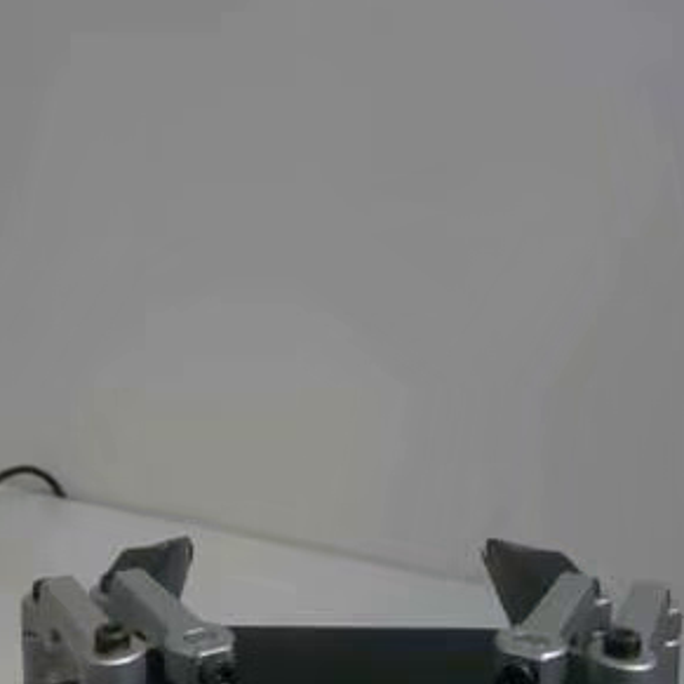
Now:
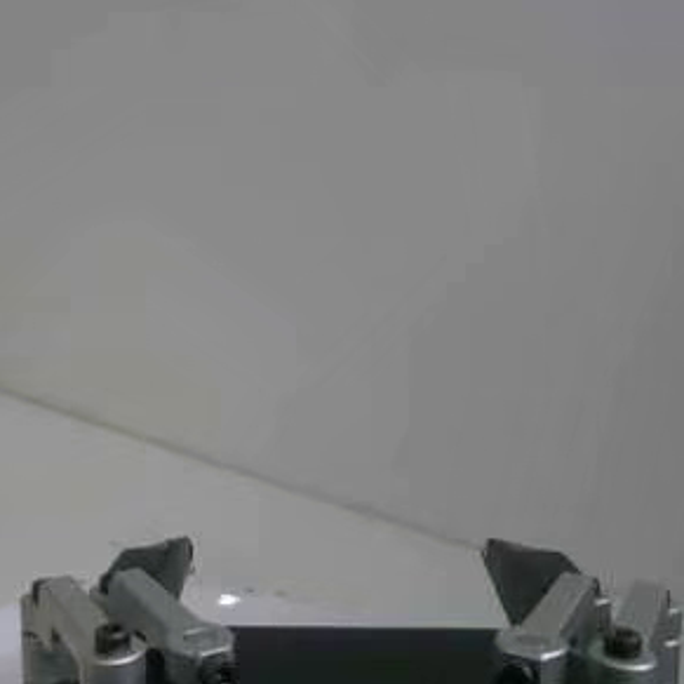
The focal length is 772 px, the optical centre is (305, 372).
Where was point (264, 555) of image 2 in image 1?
hidden
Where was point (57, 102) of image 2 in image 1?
[133, 231]
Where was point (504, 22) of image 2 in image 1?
[551, 110]
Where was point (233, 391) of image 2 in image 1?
[333, 481]
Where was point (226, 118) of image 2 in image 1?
[296, 228]
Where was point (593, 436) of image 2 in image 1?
out of view
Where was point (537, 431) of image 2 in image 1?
[636, 488]
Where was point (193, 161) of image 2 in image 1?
[269, 271]
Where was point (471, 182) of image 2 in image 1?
[539, 261]
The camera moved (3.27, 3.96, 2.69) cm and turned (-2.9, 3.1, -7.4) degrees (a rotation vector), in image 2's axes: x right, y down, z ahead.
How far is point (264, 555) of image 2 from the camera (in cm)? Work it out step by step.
In image 1: hidden, so can't triangulate
Depth by eye ~ 46.0 cm
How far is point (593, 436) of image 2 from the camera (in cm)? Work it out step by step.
In image 1: out of view, so can't triangulate
Depth by eye ~ 49.0 cm
